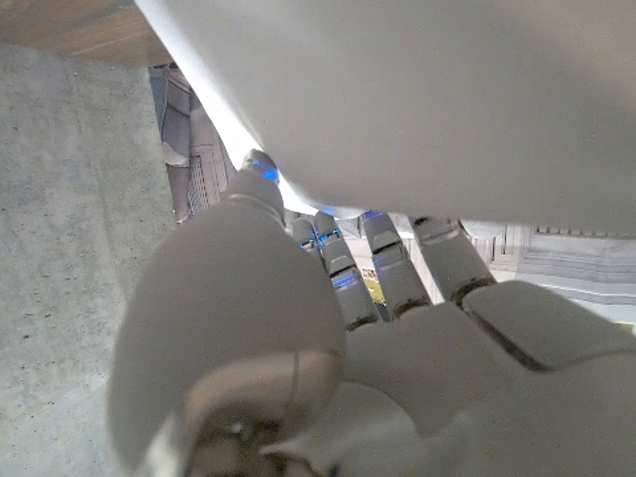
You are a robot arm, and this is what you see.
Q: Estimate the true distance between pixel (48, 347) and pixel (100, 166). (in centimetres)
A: ~44.0 centimetres
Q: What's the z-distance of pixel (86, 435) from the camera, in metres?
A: ~0.841 metres
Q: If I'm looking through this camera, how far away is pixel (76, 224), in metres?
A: ~0.755 metres
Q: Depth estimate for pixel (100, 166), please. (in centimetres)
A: ~78.2 centimetres
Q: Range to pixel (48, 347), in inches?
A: ~29.1 inches
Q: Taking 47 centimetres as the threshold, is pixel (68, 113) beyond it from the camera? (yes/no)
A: yes
